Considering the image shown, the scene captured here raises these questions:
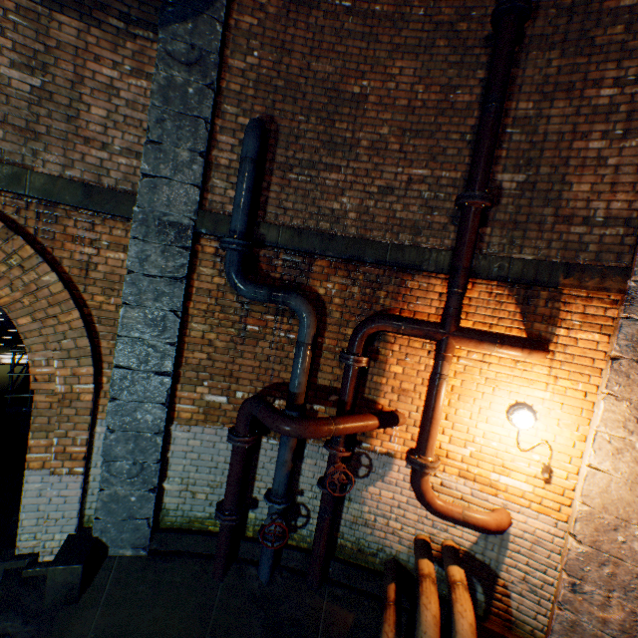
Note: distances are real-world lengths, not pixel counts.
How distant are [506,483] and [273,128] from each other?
518cm

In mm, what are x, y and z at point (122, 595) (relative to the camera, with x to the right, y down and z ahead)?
(-2319, 3259, 3758)

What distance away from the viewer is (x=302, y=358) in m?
3.90

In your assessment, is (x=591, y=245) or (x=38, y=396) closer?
(x=591, y=245)

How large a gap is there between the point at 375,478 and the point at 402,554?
3.36 ft

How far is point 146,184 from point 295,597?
5.36 m

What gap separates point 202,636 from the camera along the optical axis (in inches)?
141

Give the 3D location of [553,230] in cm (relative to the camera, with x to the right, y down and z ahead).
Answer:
(263, -99, 358)

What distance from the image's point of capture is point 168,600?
12.5 feet

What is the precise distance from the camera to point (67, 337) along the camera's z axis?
369 cm

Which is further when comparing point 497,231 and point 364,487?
point 364,487

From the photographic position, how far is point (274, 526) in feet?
12.5

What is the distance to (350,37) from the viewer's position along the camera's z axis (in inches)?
158

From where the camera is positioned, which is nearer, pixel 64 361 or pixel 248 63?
pixel 64 361

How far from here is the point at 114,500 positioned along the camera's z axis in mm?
3975

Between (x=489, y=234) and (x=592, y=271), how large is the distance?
1.08m

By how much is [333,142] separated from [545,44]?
2577 mm

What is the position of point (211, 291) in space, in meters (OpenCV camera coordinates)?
(-1.39, -0.36, 4.15)

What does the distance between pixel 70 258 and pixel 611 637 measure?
695 cm

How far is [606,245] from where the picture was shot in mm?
3383

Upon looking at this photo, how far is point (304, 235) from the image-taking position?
13.3ft
